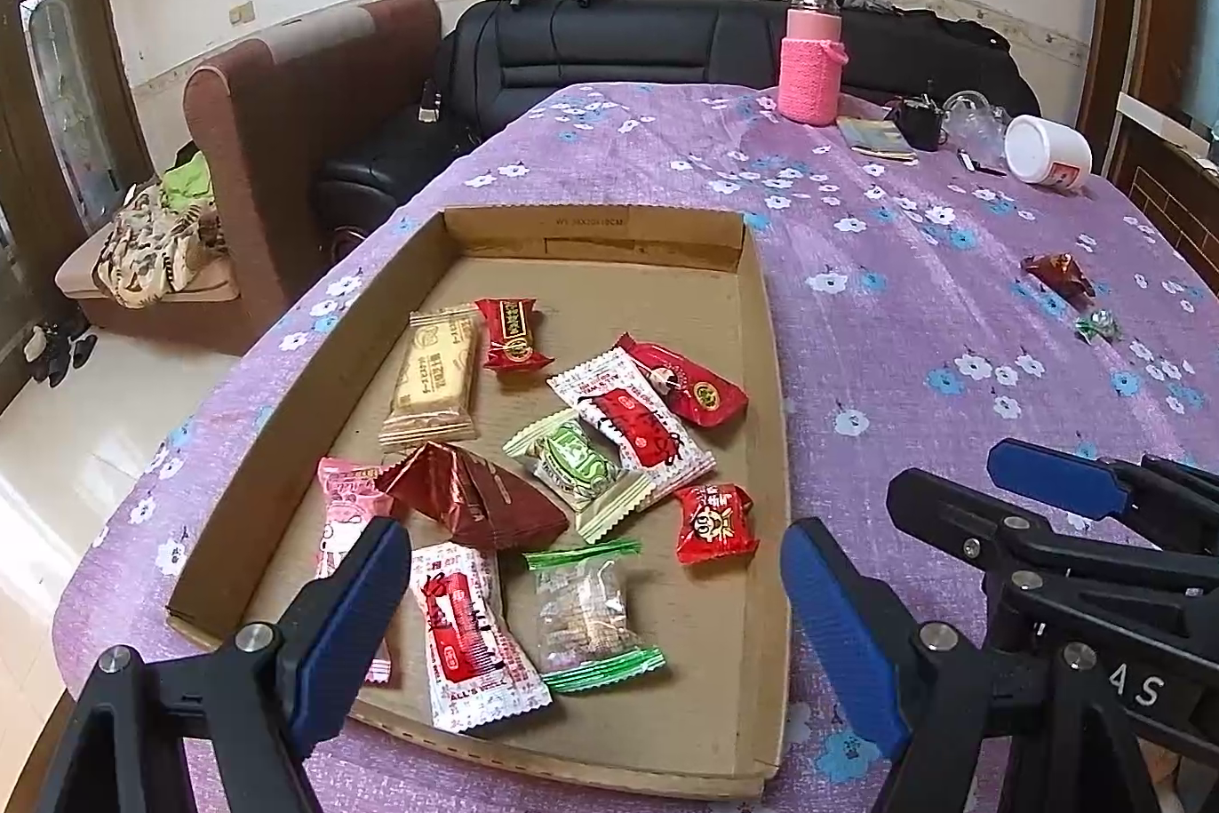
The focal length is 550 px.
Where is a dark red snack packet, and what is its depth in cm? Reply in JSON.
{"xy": [691, 391], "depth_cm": 24.1}
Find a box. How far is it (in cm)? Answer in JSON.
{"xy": [697, 729], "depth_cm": 14.8}
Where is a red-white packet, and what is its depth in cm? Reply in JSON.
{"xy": [479, 672], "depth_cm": 15.3}
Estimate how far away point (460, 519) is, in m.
0.17
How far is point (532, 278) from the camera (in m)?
0.35
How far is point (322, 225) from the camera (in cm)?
133.0
